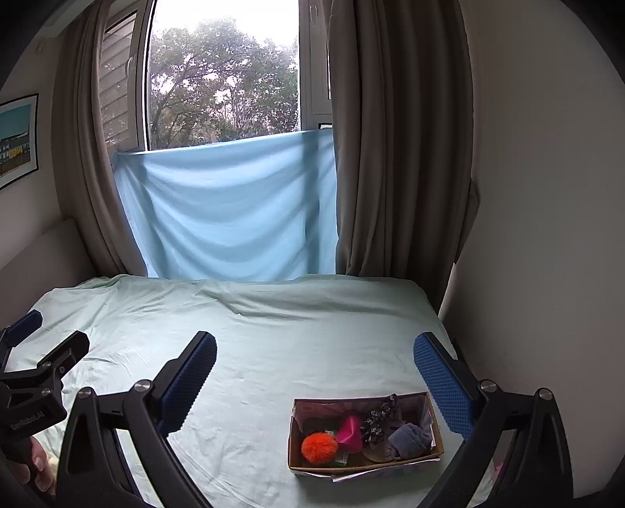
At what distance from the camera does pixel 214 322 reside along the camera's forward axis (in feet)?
2.735

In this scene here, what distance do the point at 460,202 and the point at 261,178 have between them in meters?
0.869

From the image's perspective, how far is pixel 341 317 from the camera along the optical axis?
0.834 meters

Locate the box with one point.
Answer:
(365, 465)

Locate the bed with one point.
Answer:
(312, 331)

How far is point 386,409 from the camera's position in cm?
44.6

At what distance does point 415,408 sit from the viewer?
1.619 feet

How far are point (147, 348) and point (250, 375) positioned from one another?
0.425m

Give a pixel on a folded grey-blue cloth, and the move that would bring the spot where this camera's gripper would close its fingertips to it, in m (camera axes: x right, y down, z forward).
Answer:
(408,437), offset (0.195, 0.313, 0.248)

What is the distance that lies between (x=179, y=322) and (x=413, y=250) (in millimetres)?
1039

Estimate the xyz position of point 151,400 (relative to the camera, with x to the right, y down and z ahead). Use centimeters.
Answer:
(-5.8, 4.8, 6.2)

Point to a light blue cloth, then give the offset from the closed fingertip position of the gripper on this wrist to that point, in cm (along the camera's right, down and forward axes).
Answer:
(230,210), offset (-40.7, -32.1, 98.6)

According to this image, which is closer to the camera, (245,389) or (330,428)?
(330,428)

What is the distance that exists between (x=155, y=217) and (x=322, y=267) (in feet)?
3.256

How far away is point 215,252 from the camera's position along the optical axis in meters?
1.229

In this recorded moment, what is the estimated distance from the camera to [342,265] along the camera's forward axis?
1.041 metres

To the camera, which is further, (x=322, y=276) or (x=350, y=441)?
(x=322, y=276)

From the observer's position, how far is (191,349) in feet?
0.309

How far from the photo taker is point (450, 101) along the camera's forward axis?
636 millimetres

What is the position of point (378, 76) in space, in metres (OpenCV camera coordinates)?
(0.226, -0.658, 0.607)

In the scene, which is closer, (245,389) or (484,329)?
(245,389)

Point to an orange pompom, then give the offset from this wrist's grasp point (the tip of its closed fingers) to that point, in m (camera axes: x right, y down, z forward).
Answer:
[319, 446], offset (0.012, 0.322, 0.258)
